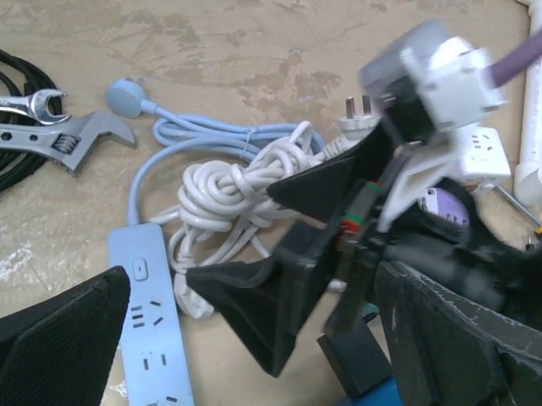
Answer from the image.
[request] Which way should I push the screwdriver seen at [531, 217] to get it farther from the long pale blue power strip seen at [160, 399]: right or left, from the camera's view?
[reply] Right
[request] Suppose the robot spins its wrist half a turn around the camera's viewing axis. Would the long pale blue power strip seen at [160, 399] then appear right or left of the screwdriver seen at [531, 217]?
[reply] Right
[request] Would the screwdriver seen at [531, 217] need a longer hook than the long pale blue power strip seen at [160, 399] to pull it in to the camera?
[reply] Yes
